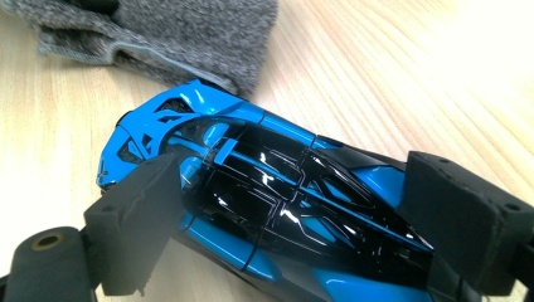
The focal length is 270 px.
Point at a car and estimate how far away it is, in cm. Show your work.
Pixel: (290, 217)
Edge pixels: (111, 136), (429, 266)
Size in the image = sqrt((429 - 111)^2 + (266 - 136)^2) = 344 px
Actual size ≈ 12.4 cm
Distance from the camera = focal length * actual size / size in the image = 270 * 12.4 / 344 = 9.7 cm
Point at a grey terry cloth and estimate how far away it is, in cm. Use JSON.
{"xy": [180, 40], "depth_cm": 14.6}
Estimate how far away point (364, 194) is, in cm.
9.5
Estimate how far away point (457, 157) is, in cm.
13.6
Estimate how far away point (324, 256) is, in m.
0.086
